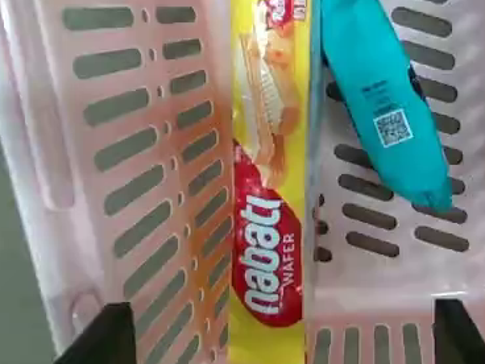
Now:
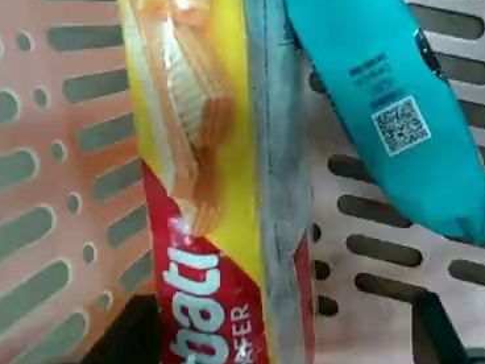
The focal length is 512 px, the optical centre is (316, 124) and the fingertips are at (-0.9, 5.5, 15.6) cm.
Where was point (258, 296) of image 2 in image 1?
[300, 229]
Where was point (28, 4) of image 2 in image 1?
[154, 28]
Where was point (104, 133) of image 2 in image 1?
[189, 116]
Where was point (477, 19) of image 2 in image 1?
[450, 56]
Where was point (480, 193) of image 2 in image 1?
[442, 178]
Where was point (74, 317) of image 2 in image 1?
[172, 238]
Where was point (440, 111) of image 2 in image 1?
[420, 120]
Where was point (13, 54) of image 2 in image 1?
[148, 63]
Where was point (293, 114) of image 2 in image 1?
[317, 114]
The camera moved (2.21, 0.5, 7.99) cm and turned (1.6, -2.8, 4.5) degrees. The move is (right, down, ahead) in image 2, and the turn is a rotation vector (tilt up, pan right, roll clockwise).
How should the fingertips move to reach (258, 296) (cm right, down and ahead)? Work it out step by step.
In image 1: (300, 229)
Lens distortion: small
Corrected for the turn = (300, 229) rotated by (-1.6, 2.8, -4.5) degrees = (334, 244)
Shift in x = 334 - 258 = 76 px
Pixels from centre = 334 - 316 = 18 px
Depth = (focal length * move right - pixels from centre * move ahead) / shift = (512 * 2.21 - 18 * 7.99) / 76 = (1131.52 - 143.82) / 76 = 987.7 / 76 = 13.0 cm
Right of the camera = (x - centre x) * depth / focal length = (258 - 316) * 13.0 / 512 = -1.5 cm
Down from the camera = (y - centre y) * depth / focal length = (296 - 124) * 13.0 / 512 = 4.4 cm
From the fingertips = (right, down, depth) - fingertips = (-1.5, 4.4, 13.0) - (-0.9, 5.5, 15.6) = (-0.6, -1.1, -2.6) cm
If I closed now, would that point be between the fingertips? maybe
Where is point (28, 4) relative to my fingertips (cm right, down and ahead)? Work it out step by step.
In image 1: (154, 28)
Lens distortion: small
Corrected for the turn = (154, 28) rotated by (-1.6, 2.8, -4.5) degrees = (175, 56)
Shift in x = 175 - 28 = 147 px
Pixels from centre = 175 - 316 = -141 px
Depth = (focal length * move right - pixels from centre * move ahead) / shift = (512 * 2.21 - (-141) * 7.99) / 147 = (1131.52 - (-1126.59)) / 147 = 2258.11 / 147 = 15.4 cm
Right of the camera: about -8.8 cm
Down from the camera: about -3.7 cm
From the fingertips = (right, down, depth) - fingertips = (-8.8, -3.7, 15.4) - (-0.9, 5.5, 15.6) = (-7.9, -9.2, -0.2) cm
If I closed now, would that point be between the fingertips? no
